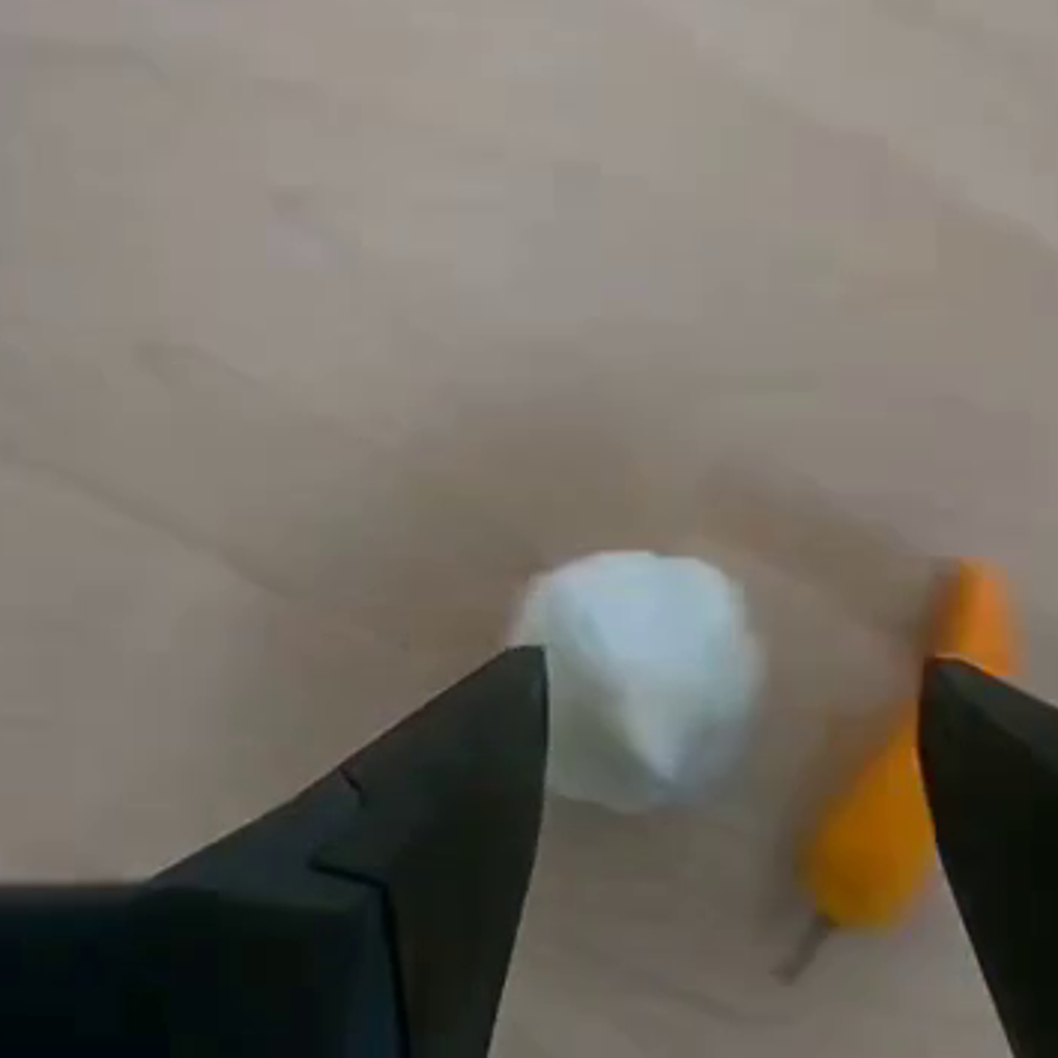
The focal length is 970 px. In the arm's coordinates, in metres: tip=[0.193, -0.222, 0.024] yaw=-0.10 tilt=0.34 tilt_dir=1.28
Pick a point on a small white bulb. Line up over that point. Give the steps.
Small white bulb: pixel (647, 670)
Going straight down, the gripper lands at: (726, 658)
Gap right in the picture ≈ -0.011 m
Gap up in the picture ≈ -0.001 m
Picture right, in the arm's axes = (cos(yaw), sin(yaw)) = (cos(-0.10), sin(-0.10)) = (0.995, -0.100)
Picture up, in the arm's axes = (-sin(yaw), cos(yaw)) = (0.100, 0.995)
Move = gap right × picture right + gap up × picture up = -0.011 × (0.995, -0.100) + (-0.001) × (0.100, 0.995) = (-0.011, 0.000) m
Goal = tip + move = (0.193, -0.222) + (-0.011, 0.000) = (0.182, -0.222) m
Distance to move = √((-0.011)² + 0.000²) = 0.011 m
Already lined up (within 0.02 m)? 0.011 < 0.02, so yes
